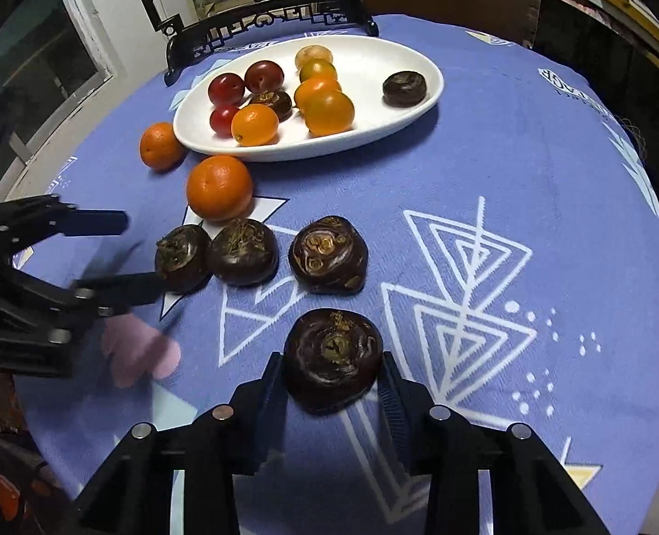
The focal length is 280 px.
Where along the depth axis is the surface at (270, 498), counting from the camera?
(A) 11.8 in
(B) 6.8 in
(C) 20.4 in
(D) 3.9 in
(D) 3.9 in

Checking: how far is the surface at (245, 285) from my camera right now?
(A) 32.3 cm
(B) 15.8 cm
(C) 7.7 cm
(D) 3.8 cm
(B) 15.8 cm

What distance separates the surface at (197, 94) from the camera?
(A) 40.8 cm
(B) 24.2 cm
(B) 24.2 cm

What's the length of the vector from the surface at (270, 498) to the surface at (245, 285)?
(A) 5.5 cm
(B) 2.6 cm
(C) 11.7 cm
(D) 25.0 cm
(C) 11.7 cm

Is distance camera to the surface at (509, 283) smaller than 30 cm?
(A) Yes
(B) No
(A) Yes

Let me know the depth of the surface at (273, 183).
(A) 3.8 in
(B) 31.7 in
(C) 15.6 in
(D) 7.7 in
(D) 7.7 in

